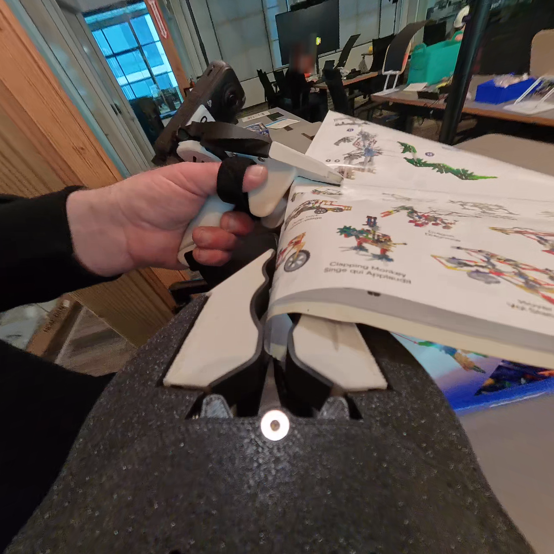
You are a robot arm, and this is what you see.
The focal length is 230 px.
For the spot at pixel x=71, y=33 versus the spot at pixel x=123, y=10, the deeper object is the spot at pixel x=123, y=10.
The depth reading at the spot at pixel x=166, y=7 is 4939 millimeters.
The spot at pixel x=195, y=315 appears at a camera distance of 86 millimeters.
